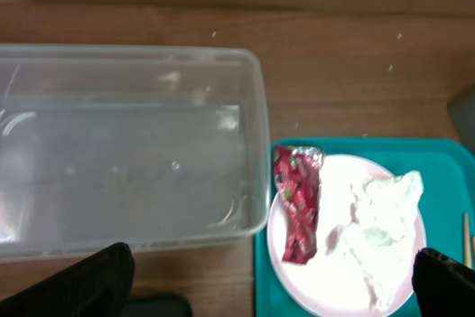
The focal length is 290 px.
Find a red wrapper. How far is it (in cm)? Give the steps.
Pixel: (298, 160)
Opposite edges: (293, 262), (299, 147)
Span in the image = sqrt((299 - 293)^2 + (262 - 147)^2) = 115 px
Physical span ≈ 12.7 cm
Depth = focal length * physical span / span in the image = 290 * 12.7 / 115 = 32.0 cm
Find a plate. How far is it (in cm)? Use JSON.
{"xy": [326, 286], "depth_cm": 32.6}
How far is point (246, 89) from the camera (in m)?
0.33
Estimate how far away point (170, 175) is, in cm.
35.0
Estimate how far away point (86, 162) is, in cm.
34.2
